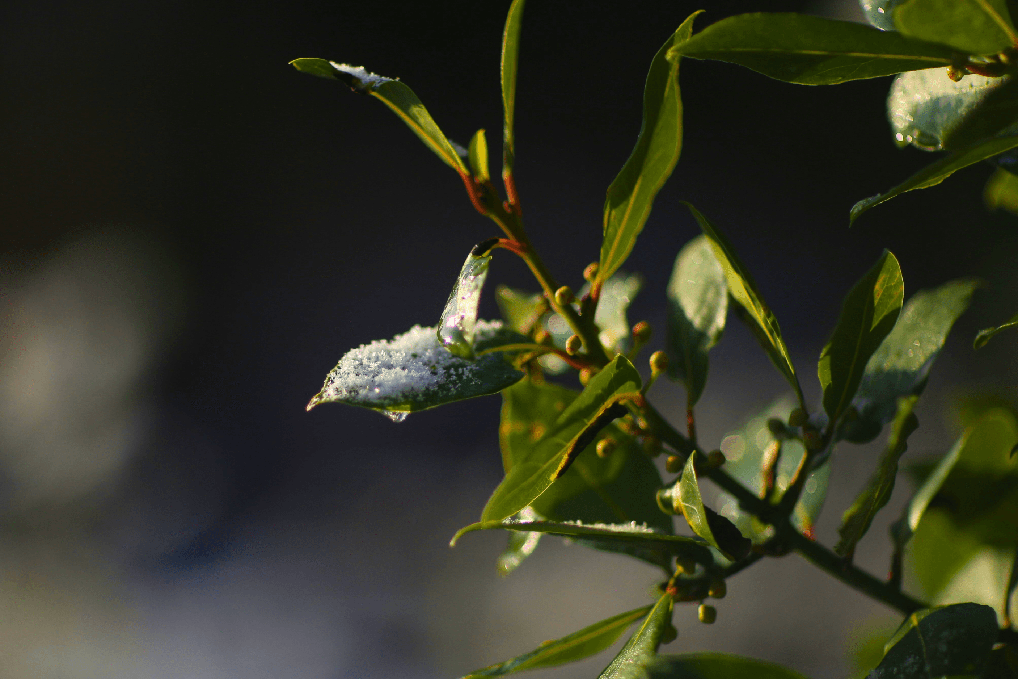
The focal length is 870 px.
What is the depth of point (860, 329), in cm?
25.7
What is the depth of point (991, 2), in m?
0.21
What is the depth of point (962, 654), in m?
0.21
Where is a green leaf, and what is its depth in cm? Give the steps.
Position in the image: (810, 47)
Endpoints: (679, 44), (949, 58)
Size in the image = √((949 − 679)² + (58 − 44)²) = 270 px
True size ≈ 7.0 cm
Depth = focal length × true size / size in the image = 870 × 7.0 / 270 = 22.6 cm
